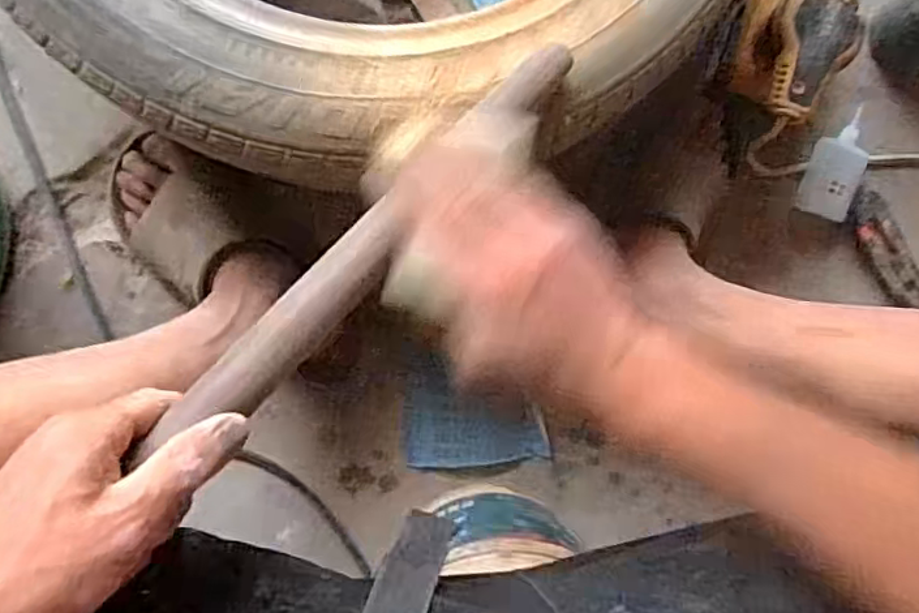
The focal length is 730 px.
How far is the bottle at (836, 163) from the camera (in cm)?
69.2
